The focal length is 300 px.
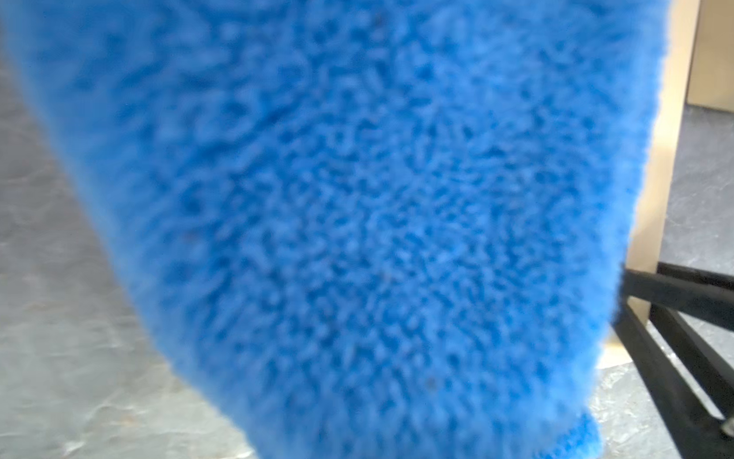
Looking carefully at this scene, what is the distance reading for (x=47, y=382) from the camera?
0.322 ft

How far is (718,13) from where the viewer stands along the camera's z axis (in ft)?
0.439

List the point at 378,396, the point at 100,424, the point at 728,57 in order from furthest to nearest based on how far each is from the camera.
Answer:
the point at 728,57 > the point at 100,424 > the point at 378,396

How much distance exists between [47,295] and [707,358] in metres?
0.232

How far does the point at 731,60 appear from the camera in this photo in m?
0.137

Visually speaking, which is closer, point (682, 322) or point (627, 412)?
point (682, 322)

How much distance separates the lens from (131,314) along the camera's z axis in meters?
0.101

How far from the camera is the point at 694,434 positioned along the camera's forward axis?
3.15 inches

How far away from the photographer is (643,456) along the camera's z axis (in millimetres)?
179

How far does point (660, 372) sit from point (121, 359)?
0.605 ft

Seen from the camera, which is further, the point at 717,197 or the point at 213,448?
the point at 717,197

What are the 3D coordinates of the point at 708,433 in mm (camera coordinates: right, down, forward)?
(100, 56, 77)

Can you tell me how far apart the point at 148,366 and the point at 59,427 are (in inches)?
1.16

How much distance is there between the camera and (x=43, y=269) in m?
0.094

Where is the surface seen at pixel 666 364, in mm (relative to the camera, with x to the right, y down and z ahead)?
(108, 45, 97)

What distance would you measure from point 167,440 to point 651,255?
0.203 m

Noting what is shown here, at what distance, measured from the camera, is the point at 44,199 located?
0.092 m
